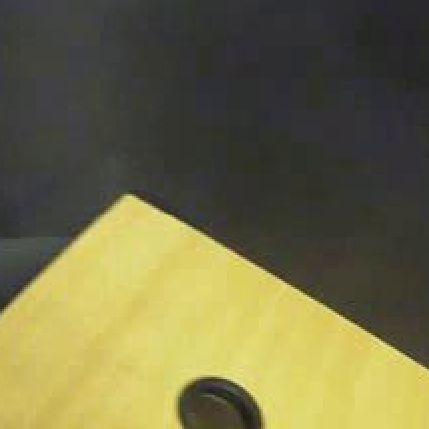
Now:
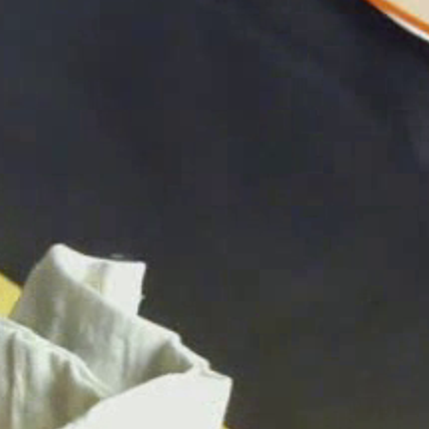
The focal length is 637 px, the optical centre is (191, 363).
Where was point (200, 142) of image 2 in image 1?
out of view
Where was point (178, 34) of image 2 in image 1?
out of view
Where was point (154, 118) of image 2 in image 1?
out of view
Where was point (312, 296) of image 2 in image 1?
out of view
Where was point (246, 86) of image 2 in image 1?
out of view
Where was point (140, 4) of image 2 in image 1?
out of view
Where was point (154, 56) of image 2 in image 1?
out of view
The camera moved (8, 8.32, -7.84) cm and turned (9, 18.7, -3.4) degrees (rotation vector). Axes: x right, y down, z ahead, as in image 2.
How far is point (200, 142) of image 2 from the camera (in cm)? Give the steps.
Match in image 1: out of view, so can't triangulate
Estimated depth ≈ 39.8 cm
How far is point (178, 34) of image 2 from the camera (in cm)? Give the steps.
Match in image 1: out of view, so can't triangulate
Estimated depth ≈ 35.1 cm
